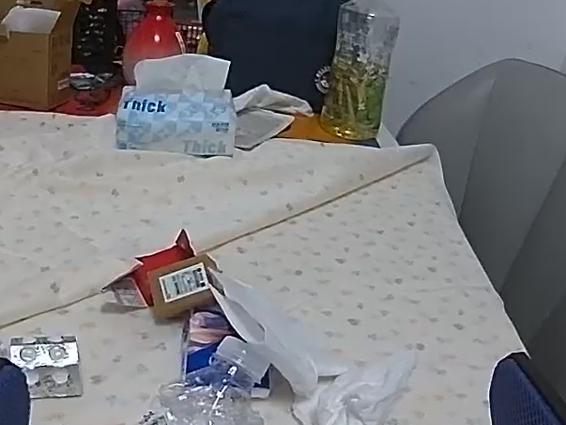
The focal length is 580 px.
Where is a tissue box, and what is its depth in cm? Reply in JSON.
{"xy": [178, 129], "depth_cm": 65.0}
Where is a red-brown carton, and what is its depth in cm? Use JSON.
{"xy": [178, 279], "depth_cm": 40.1}
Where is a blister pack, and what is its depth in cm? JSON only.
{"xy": [47, 364], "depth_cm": 31.9}
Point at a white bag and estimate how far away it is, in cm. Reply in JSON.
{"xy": [267, 331], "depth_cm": 34.1}
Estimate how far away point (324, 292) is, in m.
0.472
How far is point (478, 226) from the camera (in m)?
0.836
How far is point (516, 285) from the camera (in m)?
0.779
